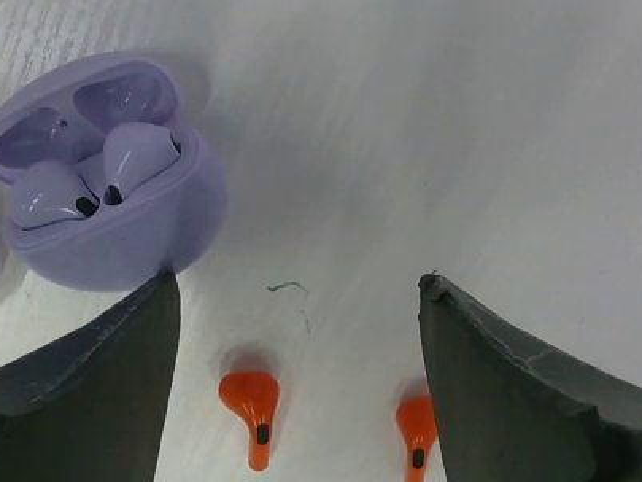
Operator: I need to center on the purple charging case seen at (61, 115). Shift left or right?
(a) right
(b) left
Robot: (b)
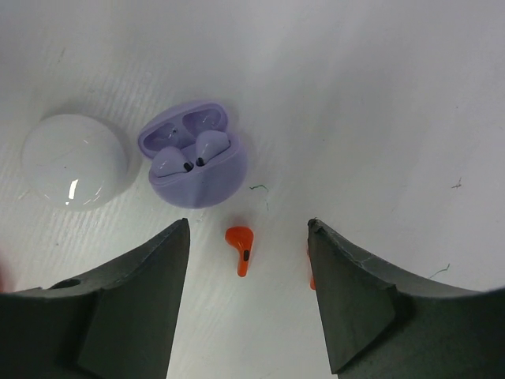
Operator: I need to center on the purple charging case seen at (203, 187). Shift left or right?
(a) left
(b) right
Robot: (a)
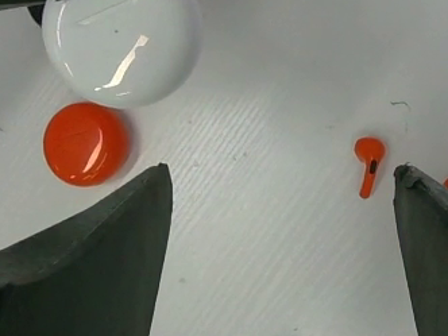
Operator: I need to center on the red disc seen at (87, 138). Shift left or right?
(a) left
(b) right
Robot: (a)
